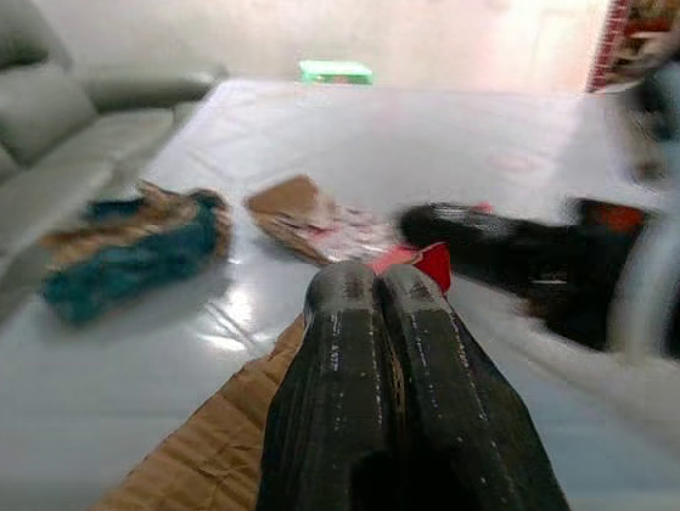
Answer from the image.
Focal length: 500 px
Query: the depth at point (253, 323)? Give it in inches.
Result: 11.2 in from the camera.
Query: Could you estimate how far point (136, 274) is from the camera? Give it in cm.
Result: Point (136, 274) sits about 29.1 cm away.
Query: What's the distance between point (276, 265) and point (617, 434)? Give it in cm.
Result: approx 21.5 cm
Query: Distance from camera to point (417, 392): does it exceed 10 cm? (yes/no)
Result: no
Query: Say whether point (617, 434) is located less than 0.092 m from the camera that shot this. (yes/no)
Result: no
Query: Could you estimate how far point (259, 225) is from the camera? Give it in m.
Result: 0.361 m.
